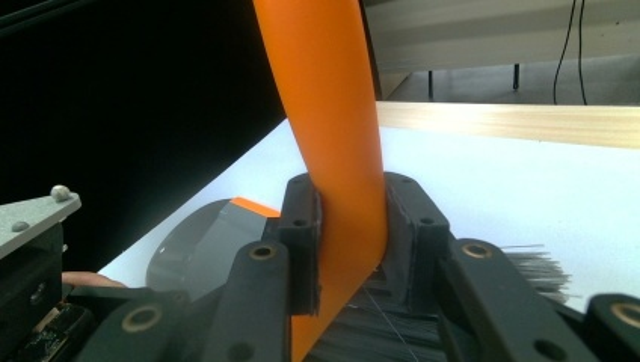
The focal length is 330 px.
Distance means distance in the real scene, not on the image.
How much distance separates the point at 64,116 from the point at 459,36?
1312 millimetres

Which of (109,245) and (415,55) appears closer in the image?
(109,245)

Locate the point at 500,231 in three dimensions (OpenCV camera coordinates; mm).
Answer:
(144, 41, 260)

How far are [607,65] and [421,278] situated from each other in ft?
5.66

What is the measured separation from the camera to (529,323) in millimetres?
49

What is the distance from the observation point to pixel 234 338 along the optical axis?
0.05 meters

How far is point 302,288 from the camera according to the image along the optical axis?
7.7 centimetres

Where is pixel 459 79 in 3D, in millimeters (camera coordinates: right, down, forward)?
(771, -556, 1798)

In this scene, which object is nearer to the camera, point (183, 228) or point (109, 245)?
point (183, 228)

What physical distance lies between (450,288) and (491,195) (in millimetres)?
256

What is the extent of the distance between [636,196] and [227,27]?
972 millimetres

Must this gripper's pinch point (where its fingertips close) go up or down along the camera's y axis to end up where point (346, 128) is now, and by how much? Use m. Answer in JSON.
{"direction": "up", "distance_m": 0.020}

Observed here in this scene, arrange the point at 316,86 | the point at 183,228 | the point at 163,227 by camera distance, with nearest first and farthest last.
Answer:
the point at 316,86 < the point at 183,228 < the point at 163,227

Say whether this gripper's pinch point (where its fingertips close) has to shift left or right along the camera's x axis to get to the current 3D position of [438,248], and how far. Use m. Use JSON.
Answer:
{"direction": "right", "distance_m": 0.019}

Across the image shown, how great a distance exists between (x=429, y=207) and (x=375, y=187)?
1.6 cm

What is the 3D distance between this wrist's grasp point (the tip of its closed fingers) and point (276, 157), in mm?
386

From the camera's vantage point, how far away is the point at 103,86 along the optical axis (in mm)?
747

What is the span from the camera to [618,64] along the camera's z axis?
50.45 inches

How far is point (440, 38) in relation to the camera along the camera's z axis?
1.32 meters

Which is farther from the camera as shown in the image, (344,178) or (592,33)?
(592,33)

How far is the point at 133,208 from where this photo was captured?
2.673 ft

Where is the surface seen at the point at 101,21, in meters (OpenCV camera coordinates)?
(-0.493, -0.359, 0.736)

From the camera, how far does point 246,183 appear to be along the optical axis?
1.526 feet

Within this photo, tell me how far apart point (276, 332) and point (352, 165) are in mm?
49

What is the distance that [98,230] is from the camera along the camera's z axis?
0.77 meters

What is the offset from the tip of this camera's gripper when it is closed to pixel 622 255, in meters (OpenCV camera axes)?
(0.190, 0.043, 0.101)

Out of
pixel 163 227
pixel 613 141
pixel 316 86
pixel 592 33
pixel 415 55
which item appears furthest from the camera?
pixel 415 55
